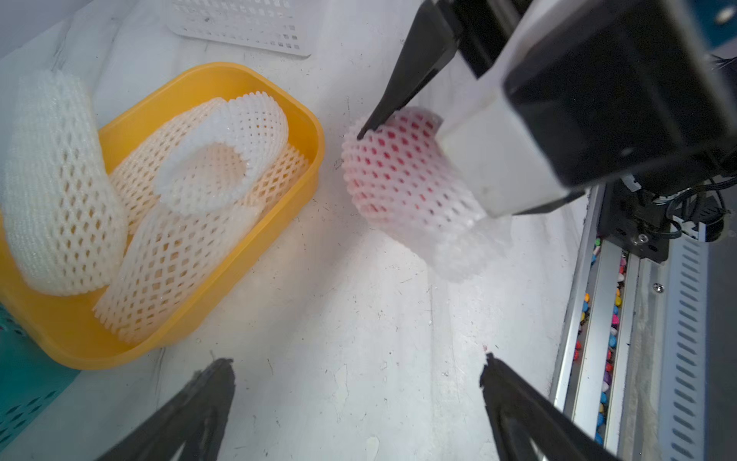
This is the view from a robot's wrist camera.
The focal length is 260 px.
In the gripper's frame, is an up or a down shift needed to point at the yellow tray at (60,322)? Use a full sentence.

In the gripper's frame, the vertical direction toward the yellow tray at (60,322) is down.

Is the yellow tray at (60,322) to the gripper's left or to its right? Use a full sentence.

In the photo, the yellow tray at (60,322) is found to the left of the gripper.

